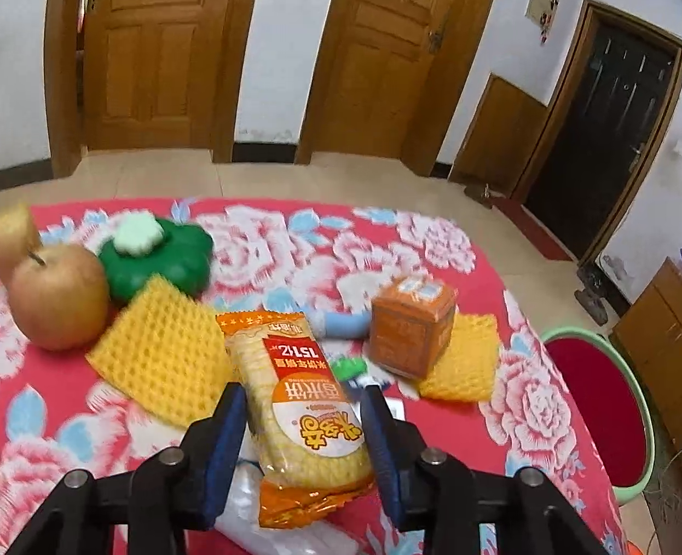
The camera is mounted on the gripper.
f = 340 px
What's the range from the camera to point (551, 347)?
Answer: Maybe 37.8 cm.
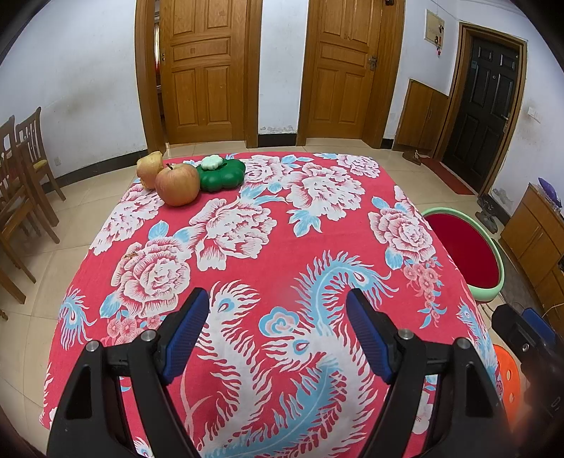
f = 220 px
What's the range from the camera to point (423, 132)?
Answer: Maybe 202.9 cm.
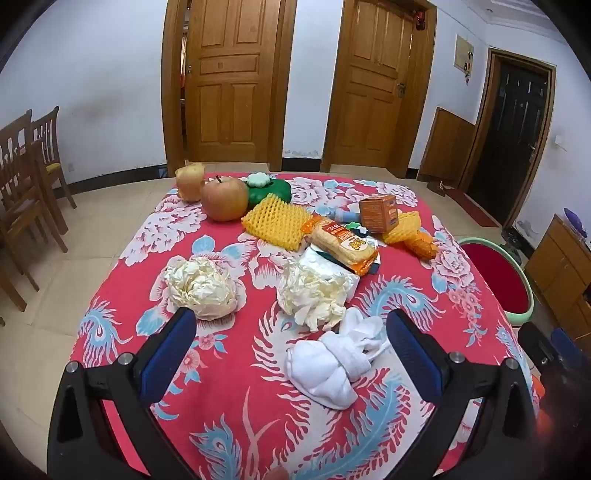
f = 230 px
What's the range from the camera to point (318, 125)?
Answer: Maybe 169.6 cm.
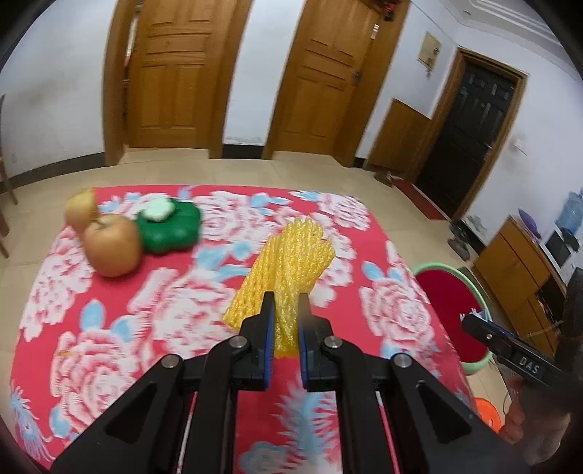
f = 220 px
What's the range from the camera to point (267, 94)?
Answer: Maybe 142.9 cm.
